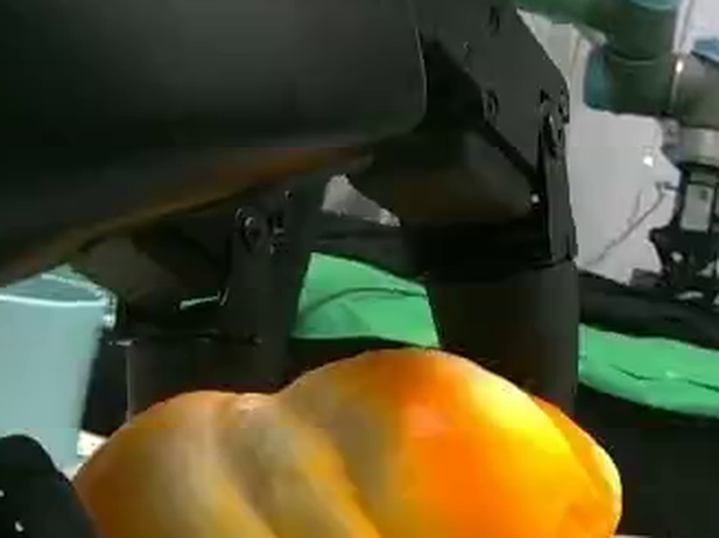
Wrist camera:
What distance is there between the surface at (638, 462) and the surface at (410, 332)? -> roughly 6.5 inches
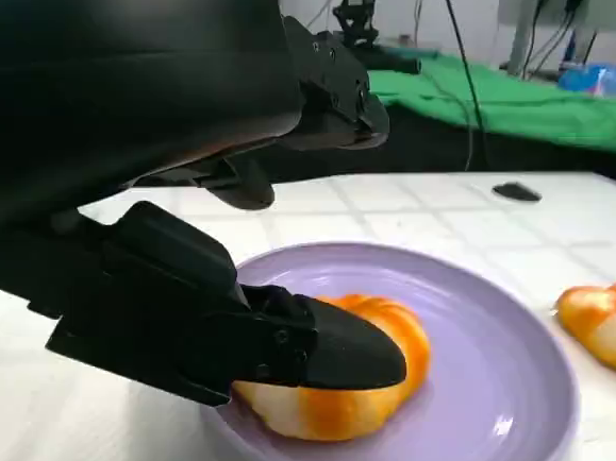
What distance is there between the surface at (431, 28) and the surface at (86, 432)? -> roughly 71.8 inches
